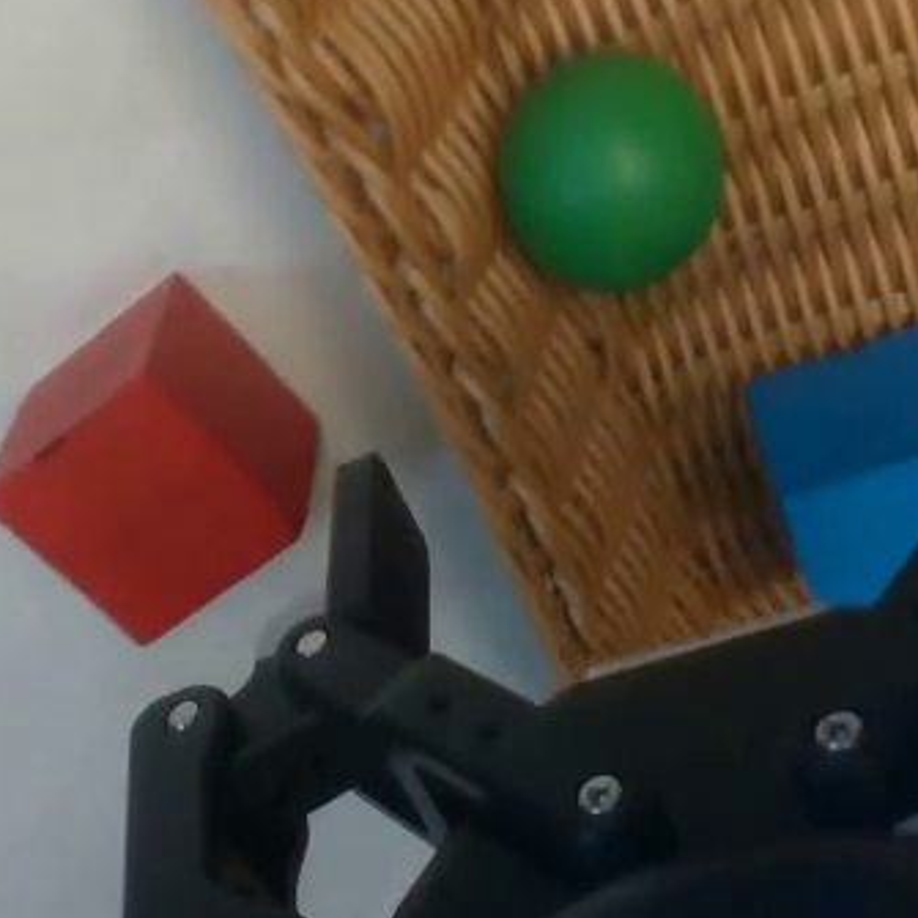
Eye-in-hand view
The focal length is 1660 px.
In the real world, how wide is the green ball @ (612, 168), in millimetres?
That'd be about 43 mm.

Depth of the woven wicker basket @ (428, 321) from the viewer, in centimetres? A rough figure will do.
Depth: 31 cm.

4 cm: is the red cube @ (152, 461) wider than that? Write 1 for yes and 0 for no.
1

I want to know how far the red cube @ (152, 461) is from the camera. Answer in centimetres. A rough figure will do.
Maybe 34 cm.

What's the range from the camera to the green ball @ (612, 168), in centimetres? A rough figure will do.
31 cm, roughly.

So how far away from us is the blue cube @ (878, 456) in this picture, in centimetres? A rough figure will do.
Roughly 33 cm from the viewpoint.

